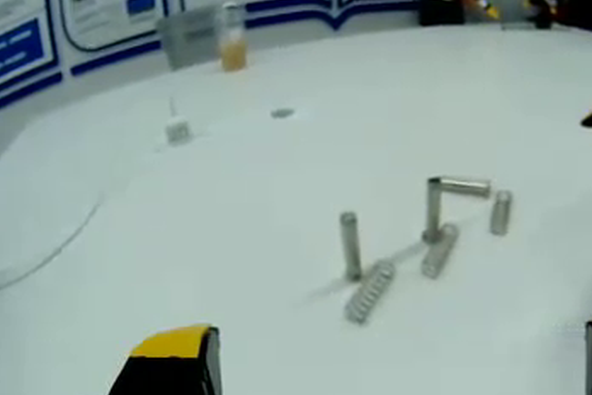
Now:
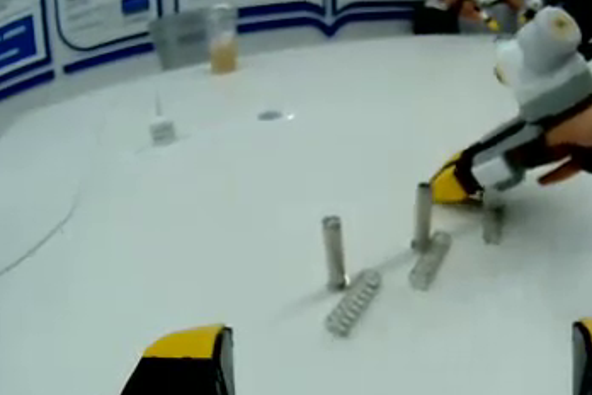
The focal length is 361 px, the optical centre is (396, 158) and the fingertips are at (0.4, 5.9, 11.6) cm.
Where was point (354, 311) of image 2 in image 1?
[369, 300]
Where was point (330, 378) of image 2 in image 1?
[348, 363]
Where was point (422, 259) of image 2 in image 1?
[433, 250]
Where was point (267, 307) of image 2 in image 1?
[284, 298]
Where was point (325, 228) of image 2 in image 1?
[342, 224]
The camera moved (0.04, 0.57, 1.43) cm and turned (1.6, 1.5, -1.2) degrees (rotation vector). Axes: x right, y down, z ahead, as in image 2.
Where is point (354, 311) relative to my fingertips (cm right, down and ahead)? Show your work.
Match in image 1: (369, 300)
Lens distortion: small
With the camera's turn undone = (369, 300) rotated by (-1.6, -1.5, 1.2) degrees = (356, 311)
Shift in x = 356 - 354 = 2 px, too small to triangulate
Depth by eye ≈ 22.1 cm
Right of the camera ≈ -2.8 cm
Down from the camera ≈ 10.1 cm
Offset = (right, down, depth) - fingertips = (-2.8, 10.1, 22.1) - (0.4, 5.9, 11.6) = (-3.2, 4.2, 10.5) cm
If I closed now, would that point be between the fingertips? no
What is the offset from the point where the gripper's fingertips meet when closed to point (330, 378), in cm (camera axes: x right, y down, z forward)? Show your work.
Match in image 1: (348, 363)
Lens distortion: too large to triangulate
Depth by eye ≈ 17.8 cm
Right of the camera ≈ -3.8 cm
Down from the camera ≈ 12.7 cm
Offset = (right, down, depth) - fingertips = (-3.8, 12.7, 17.8) - (0.4, 5.9, 11.6) = (-4.2, 6.8, 6.2) cm
If I closed now, would that point be between the fingertips? no
